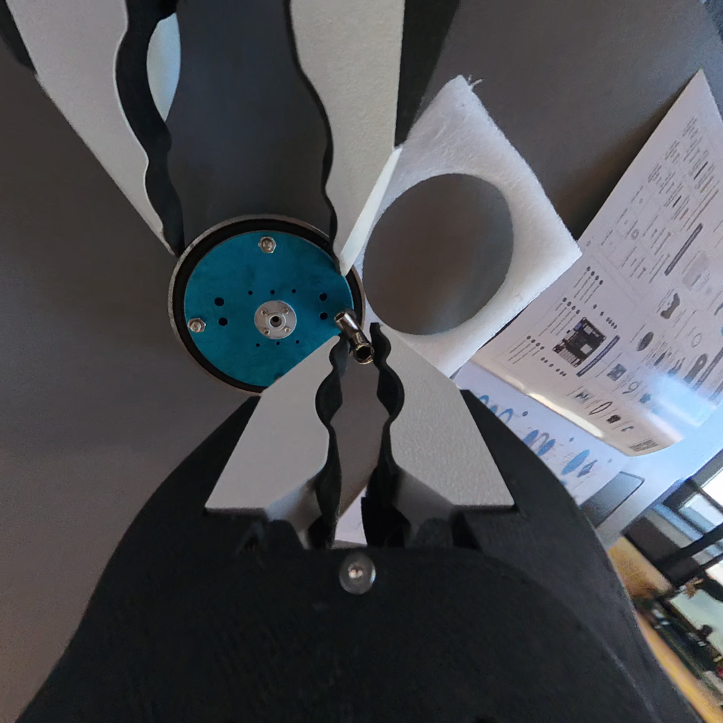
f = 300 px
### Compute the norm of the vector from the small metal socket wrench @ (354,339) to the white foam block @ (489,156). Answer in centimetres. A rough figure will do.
12

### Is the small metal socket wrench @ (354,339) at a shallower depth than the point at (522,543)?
no

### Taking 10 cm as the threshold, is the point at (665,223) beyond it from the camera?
yes

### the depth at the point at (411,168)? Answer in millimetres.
153

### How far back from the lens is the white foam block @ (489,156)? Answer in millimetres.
152

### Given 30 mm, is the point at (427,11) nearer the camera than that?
no

